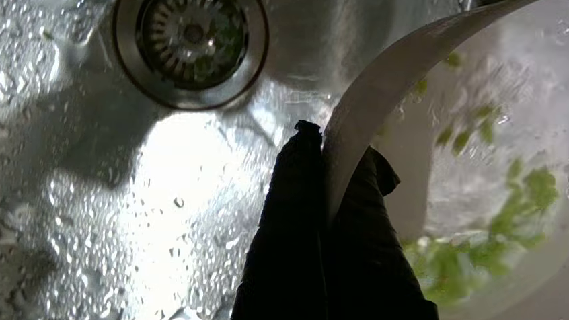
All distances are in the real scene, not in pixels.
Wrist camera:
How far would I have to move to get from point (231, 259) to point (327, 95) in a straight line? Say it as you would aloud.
seventeen centimetres

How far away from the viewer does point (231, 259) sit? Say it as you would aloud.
forty-one centimetres

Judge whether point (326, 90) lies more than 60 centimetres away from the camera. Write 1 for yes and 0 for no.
0

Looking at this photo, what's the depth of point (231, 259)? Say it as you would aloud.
forty-one centimetres

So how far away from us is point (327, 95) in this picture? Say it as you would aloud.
thirty-nine centimetres

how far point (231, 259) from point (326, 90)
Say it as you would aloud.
eighteen centimetres

